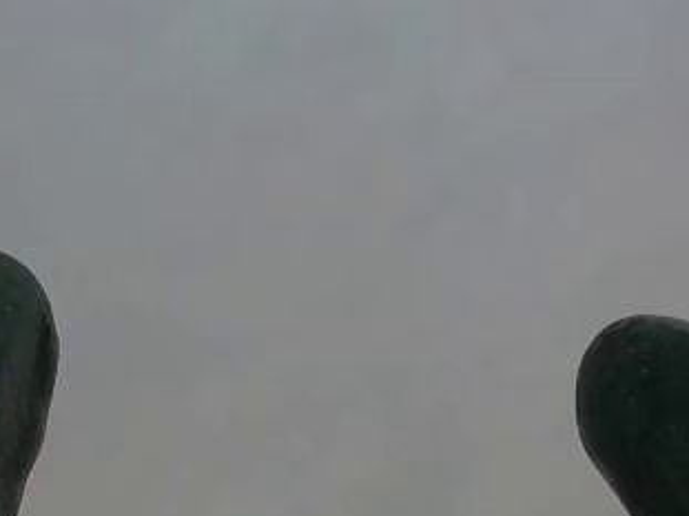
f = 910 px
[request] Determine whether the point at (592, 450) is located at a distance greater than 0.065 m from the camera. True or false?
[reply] True.
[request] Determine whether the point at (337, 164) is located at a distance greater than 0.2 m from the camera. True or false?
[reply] True.
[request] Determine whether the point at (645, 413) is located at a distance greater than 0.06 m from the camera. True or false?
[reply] True.
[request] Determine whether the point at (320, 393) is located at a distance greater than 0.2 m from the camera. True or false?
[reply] True.
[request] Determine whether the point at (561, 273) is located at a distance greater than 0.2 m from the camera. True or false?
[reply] True.
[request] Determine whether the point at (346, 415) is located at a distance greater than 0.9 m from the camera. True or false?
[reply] False.
